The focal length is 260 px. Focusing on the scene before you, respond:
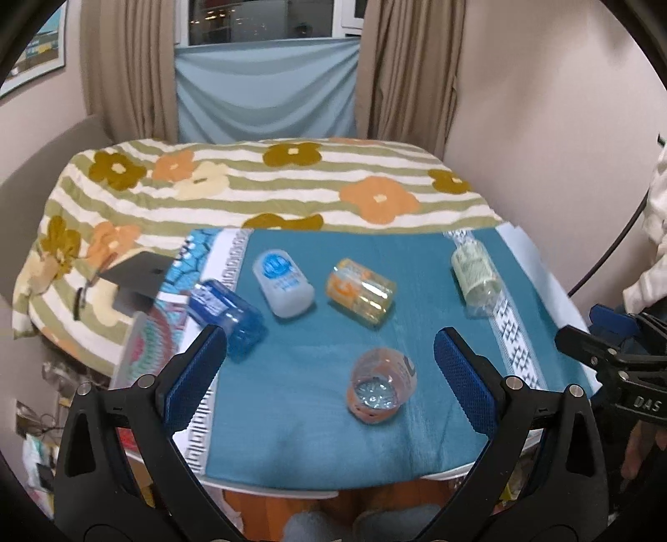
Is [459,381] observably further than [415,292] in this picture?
No

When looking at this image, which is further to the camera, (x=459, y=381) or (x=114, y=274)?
(x=114, y=274)

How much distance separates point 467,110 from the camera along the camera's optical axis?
3.564ft

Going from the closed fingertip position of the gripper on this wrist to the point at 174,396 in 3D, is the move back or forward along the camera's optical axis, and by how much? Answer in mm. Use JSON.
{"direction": "back", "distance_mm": 71}

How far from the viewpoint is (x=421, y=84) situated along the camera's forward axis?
118.8 cm

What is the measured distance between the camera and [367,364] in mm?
229

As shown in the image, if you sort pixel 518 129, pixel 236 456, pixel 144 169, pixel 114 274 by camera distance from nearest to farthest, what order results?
pixel 236 456, pixel 114 274, pixel 518 129, pixel 144 169

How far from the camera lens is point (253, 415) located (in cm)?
23.8

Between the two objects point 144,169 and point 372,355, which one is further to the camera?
point 144,169

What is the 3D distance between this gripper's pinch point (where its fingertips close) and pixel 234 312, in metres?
0.18

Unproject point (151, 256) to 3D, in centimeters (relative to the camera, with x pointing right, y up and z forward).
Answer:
(-52.1, -0.3, 61.3)

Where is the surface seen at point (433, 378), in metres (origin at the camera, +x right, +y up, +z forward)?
(0.129, -0.155, 0.278)

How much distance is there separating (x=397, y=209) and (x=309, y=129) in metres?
0.95

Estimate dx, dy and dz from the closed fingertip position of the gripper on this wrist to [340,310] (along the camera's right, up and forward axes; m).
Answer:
(0.013, -0.040, 0.218)

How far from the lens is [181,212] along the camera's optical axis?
31.21 inches

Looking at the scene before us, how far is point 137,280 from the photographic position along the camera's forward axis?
47.9 centimetres

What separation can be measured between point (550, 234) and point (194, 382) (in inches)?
43.29

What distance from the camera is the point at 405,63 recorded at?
109.1 centimetres

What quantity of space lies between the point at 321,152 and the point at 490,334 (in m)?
1.00

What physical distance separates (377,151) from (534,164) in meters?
0.74

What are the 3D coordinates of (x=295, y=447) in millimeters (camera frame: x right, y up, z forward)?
(-37, -204, 215)

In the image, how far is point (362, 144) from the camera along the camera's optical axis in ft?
3.82

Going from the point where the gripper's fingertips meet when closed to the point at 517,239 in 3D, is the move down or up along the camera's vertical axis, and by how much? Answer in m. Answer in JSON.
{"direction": "up", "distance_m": 0.069}

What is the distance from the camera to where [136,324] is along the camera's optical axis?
264 millimetres

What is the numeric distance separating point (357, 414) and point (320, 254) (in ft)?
0.86

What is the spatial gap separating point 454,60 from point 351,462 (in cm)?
168.1

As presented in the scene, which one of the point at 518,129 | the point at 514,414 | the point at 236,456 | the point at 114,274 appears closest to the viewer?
the point at 514,414
